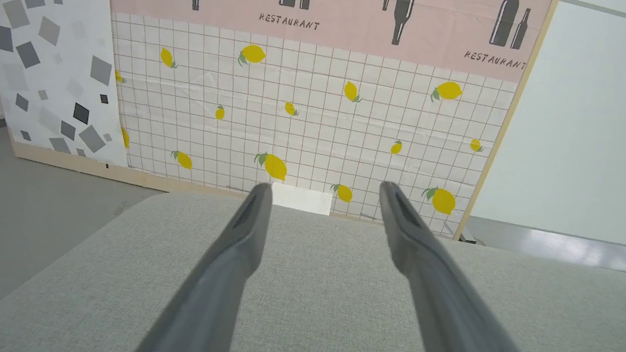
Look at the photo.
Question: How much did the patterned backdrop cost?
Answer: The photo doesn't show what the backdrop cost, so I can't tell.

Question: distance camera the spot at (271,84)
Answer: 84.5 cm

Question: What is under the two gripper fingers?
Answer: A grey, speckled surface

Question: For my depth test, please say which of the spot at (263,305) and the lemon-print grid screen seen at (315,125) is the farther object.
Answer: the lemon-print grid screen seen at (315,125)

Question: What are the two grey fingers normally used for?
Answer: Gripping and picking up objects

